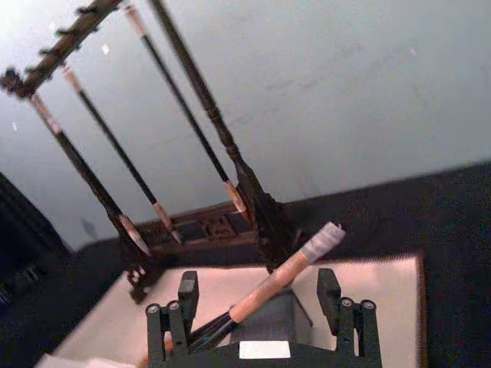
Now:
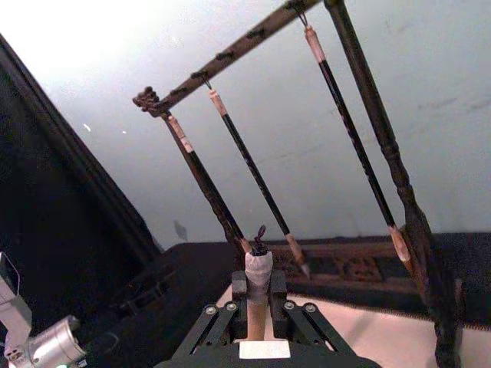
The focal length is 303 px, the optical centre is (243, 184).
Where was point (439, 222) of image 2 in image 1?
[303, 191]
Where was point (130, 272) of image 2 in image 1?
[34, 278]
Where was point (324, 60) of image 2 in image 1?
[146, 35]
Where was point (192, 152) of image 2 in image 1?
[61, 132]
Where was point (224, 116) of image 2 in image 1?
[79, 93]
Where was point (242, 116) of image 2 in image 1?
[128, 103]
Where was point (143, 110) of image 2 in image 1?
[10, 90]
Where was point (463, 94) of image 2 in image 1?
[297, 76]
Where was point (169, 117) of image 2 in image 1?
[33, 96]
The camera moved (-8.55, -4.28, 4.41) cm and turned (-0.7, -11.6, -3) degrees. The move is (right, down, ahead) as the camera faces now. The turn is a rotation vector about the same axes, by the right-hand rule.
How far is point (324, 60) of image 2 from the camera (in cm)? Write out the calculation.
Match in image 1: (146, 35)
Lens distortion: small
Without the rotation = (146, 35) rotated by (0.7, 11.6, 3) degrees = (218, 33)
Disparity in x = 218 − 324 = -106 px
Pixels from centre = 218 − 243 = -25 px
Depth = (focal length × move right − pixels from centre × move ahead) / disparity = (303 × (-8.55) − (-25) × 4.41) / (-106) = (-2590.65 − (-110.25)) / (-106) = -2480.4 / (-106) = 23.4 cm
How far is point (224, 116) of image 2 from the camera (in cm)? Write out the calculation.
Match in image 1: (79, 93)
Lens distortion: small
Without the rotation = (79, 93) rotated by (0.7, 11.6, 3) degrees = (155, 90)
Disparity in x = 155 − 224 = -69 px
Pixels from centre = 155 − 243 = -88 px
Depth = (focal length × move right − pixels from centre × move ahead) / disparity = (303 × (-8.55) − (-88) × 4.41) / (-69) = (-2590.65 − (-388.08)) / (-69) = -2202.57 / (-69) = 31.9 cm
